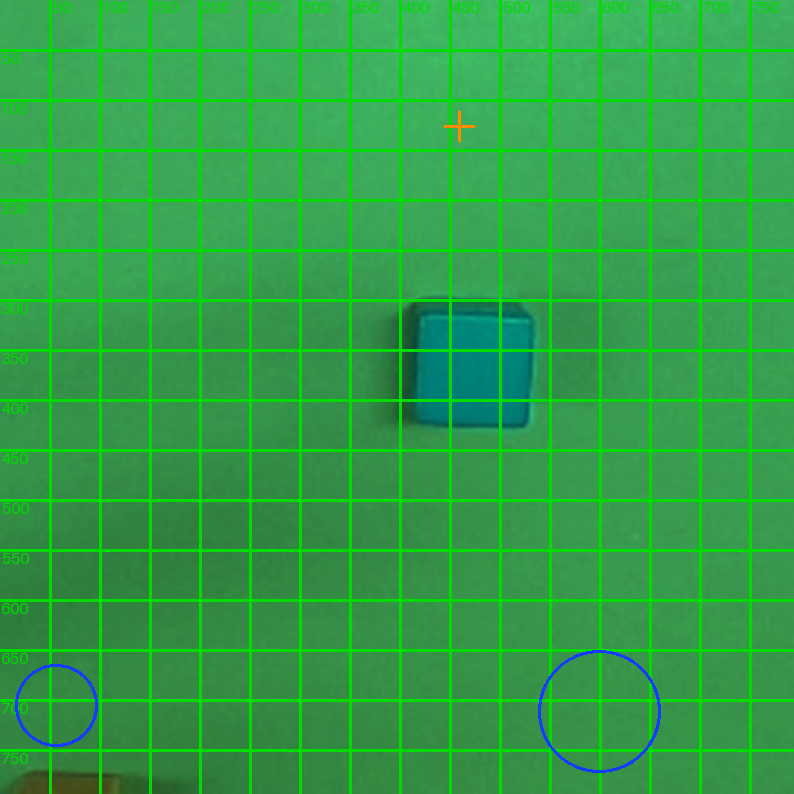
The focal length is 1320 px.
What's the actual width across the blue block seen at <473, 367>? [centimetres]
5.2 centimeters
